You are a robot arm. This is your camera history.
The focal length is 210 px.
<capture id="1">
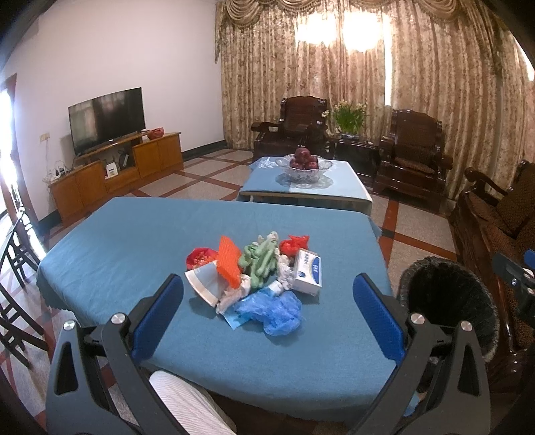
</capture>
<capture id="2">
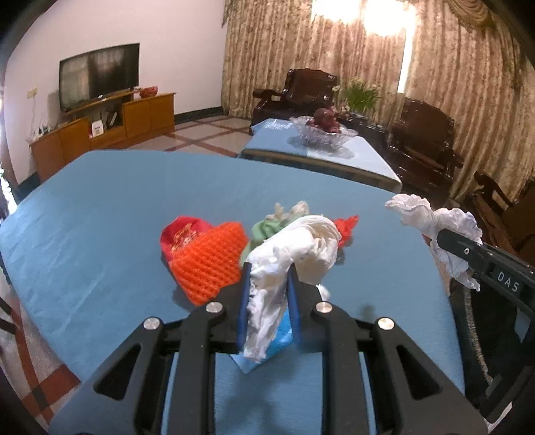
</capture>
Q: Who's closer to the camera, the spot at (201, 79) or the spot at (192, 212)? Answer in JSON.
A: {"result": "spot at (192, 212)"}
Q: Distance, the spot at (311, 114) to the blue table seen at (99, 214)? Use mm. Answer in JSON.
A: {"result_mm": 2330}
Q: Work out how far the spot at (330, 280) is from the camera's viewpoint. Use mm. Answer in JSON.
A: {"result_mm": 277}
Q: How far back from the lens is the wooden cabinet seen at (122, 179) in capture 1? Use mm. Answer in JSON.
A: {"result_mm": 2193}
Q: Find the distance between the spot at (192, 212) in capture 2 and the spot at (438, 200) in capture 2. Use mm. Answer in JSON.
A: {"result_mm": 2160}
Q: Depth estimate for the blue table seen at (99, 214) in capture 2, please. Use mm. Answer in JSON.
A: {"result_mm": 332}
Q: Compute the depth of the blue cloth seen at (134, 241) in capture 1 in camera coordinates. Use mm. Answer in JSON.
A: {"result_mm": 581}
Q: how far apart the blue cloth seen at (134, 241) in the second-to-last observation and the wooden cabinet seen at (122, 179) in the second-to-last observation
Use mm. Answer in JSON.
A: {"result_mm": 2283}
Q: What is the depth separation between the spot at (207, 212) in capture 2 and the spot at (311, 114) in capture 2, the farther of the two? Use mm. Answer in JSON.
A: {"result_mm": 1757}
